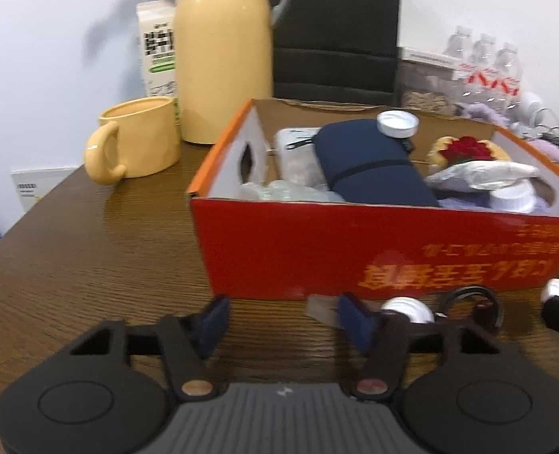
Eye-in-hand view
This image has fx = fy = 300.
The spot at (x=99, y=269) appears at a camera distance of 0.195 m.
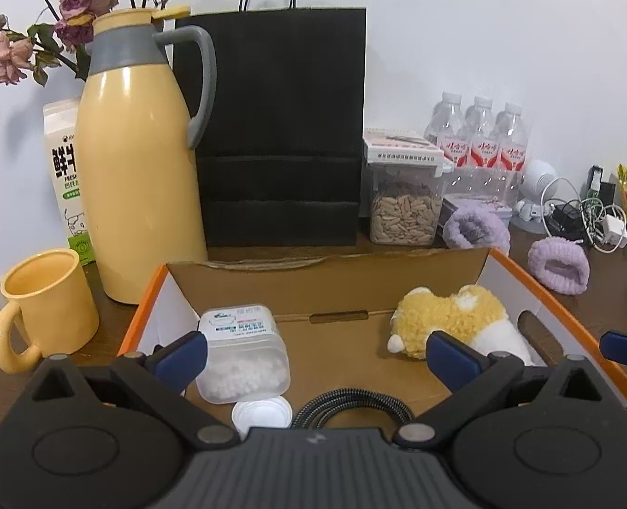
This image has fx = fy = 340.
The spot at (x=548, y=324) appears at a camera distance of 0.237 m.
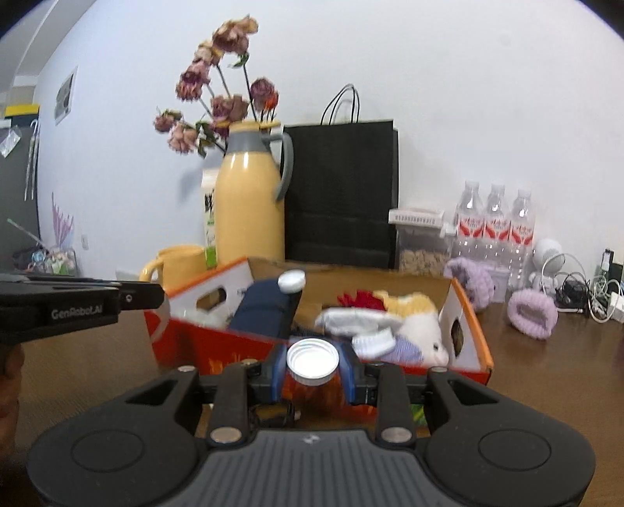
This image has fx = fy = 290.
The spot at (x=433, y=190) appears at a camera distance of 0.591 m.
